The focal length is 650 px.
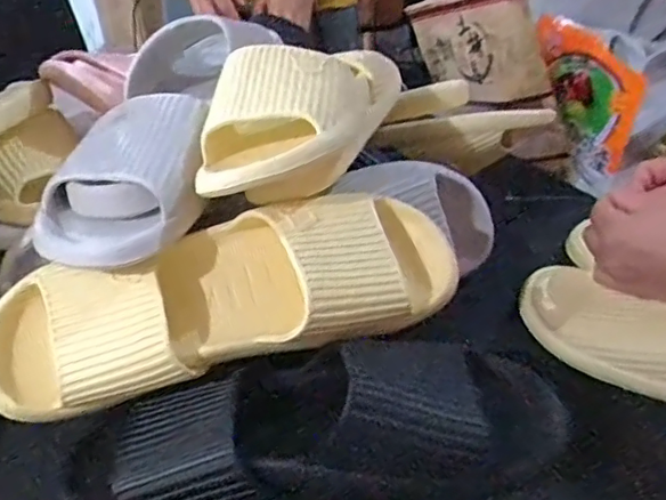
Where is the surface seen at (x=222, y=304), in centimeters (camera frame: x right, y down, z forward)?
(-7.5, 3.7, 43.7)

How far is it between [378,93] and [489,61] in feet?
0.915

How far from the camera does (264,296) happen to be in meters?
0.443

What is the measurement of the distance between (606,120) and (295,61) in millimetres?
406

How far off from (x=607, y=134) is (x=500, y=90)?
127 mm

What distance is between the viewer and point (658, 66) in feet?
3.703

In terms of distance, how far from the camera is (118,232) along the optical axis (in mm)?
418

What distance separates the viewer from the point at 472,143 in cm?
65.0

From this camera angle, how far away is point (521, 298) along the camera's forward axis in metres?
0.545

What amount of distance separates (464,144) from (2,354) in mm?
443

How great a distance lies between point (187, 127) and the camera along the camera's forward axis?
449mm

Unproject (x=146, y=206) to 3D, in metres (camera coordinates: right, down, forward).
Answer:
(-0.122, -0.029, 0.419)

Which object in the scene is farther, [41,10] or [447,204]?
[41,10]

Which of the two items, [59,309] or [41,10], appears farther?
[41,10]

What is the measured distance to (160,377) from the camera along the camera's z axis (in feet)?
1.308

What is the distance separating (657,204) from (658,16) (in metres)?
1.121

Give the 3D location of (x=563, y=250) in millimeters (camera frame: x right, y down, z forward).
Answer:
(219, 1, 619)

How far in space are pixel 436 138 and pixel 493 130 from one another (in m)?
0.058

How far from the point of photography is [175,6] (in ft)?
3.775

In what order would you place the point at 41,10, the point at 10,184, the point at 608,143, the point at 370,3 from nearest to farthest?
the point at 10,184
the point at 608,143
the point at 41,10
the point at 370,3

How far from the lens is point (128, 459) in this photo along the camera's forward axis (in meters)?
0.409

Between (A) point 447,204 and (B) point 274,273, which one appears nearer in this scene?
(B) point 274,273

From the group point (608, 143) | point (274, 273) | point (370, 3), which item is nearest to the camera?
point (274, 273)
